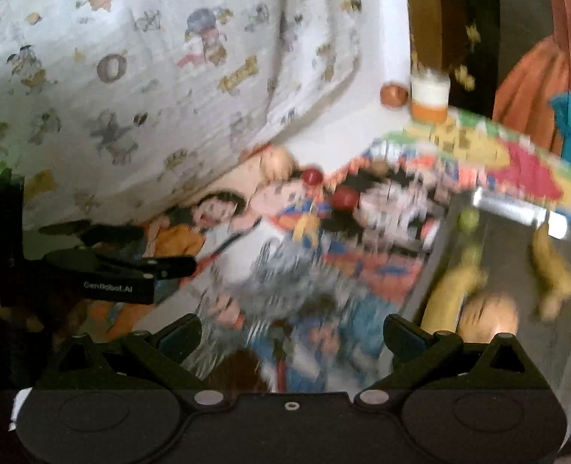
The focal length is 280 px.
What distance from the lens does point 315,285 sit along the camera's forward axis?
0.281 metres

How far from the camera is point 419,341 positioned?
89 millimetres

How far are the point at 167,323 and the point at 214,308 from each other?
5.5 cm

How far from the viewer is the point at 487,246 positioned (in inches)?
10.65

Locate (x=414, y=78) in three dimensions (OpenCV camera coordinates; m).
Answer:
(0.256, -0.314, 0.466)

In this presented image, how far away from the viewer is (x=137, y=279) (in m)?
0.170

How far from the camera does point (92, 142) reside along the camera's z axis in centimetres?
26.6

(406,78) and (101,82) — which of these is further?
(406,78)

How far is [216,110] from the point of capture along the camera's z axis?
0.355m

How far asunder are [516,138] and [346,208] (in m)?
0.449

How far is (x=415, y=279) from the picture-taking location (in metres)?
0.266

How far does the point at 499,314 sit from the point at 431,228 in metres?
0.160

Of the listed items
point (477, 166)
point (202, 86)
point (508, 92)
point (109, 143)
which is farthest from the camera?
point (508, 92)

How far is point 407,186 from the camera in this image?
37.4cm

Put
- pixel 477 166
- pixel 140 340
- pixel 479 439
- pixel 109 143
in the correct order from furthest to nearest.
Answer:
pixel 477 166
pixel 109 143
pixel 140 340
pixel 479 439

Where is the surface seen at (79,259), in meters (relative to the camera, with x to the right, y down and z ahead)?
(-0.146, 0.017, 0.160)

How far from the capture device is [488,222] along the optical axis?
29.3 centimetres

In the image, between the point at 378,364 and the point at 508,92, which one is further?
the point at 508,92

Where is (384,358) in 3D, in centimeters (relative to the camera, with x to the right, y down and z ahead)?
(8.1, 10.3, 20.5)

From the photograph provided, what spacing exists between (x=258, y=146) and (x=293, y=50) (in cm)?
17.9

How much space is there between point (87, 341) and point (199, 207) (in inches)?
13.92

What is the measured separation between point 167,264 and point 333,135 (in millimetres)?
408

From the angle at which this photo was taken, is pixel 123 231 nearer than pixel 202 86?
Yes
